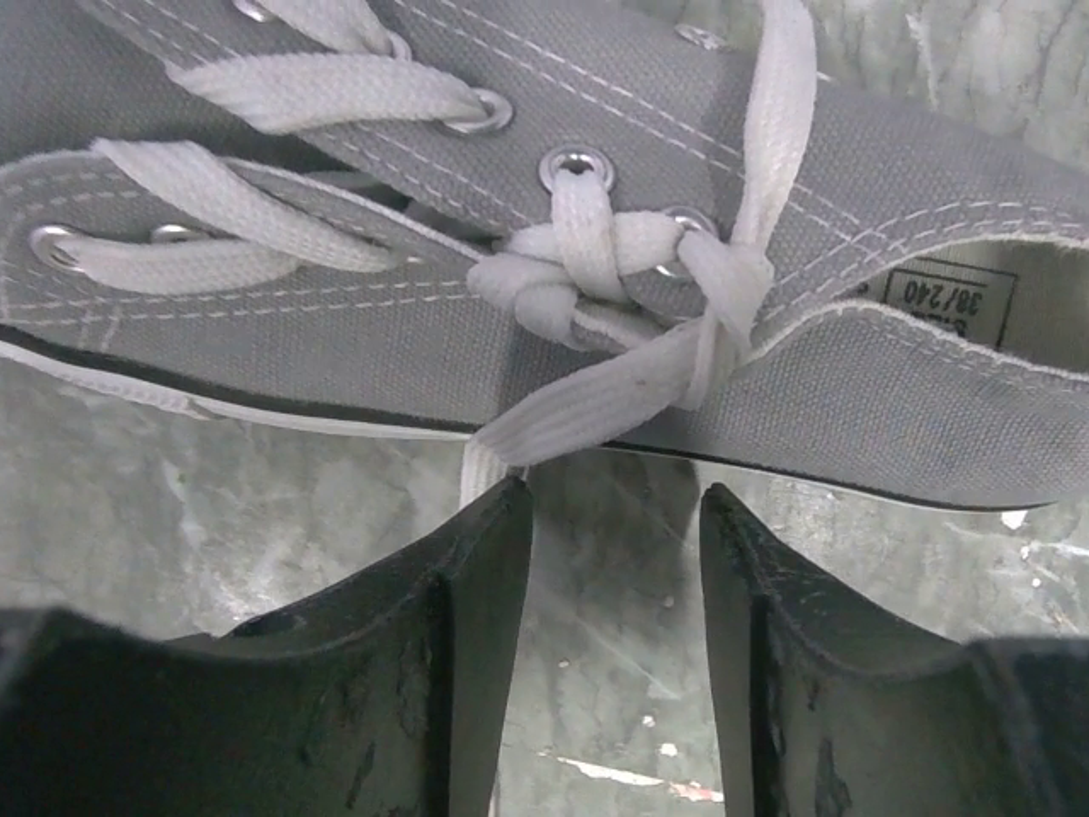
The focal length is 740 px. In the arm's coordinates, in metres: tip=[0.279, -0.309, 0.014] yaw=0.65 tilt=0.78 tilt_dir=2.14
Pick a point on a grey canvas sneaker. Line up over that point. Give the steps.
Grey canvas sneaker: at (342, 217)
Going straight down, the gripper lands at: (613, 490)
Gap right in the picture ≈ -0.037 m
Gap up in the picture ≈ 0.048 m
Picture right, in the arm's axes = (cos(yaw), sin(yaw)) = (cos(0.65), sin(0.65)) = (0.796, 0.605)
Picture up, in the arm's axes = (-sin(yaw), cos(yaw)) = (-0.605, 0.796)
Move = gap right * picture right + gap up * picture up = -0.037 * (0.796, 0.605) + 0.048 * (-0.605, 0.796) = (-0.058, 0.016) m
Target = tip + move = (0.279, -0.309) + (-0.058, 0.016) = (0.221, -0.293) m
Length of the move = sqrt((-0.058)^2 + 0.016^2) = 0.060 m
Lined up before the move (within 0.02 m)? 0.060 >= 0.02, so no
